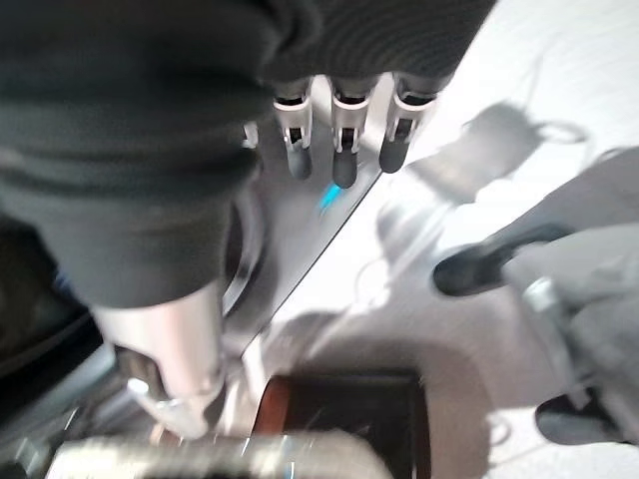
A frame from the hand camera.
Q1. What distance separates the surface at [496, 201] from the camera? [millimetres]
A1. approximately 497 millimetres

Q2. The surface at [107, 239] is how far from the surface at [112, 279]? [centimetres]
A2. approximately 1.1 centimetres

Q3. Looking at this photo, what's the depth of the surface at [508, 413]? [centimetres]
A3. approximately 52.5 centimetres

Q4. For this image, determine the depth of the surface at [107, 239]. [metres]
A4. approximately 0.061 metres

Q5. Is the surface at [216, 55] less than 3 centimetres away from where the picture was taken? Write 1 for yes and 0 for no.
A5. 0

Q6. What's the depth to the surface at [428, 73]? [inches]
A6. approximately 2.8 inches

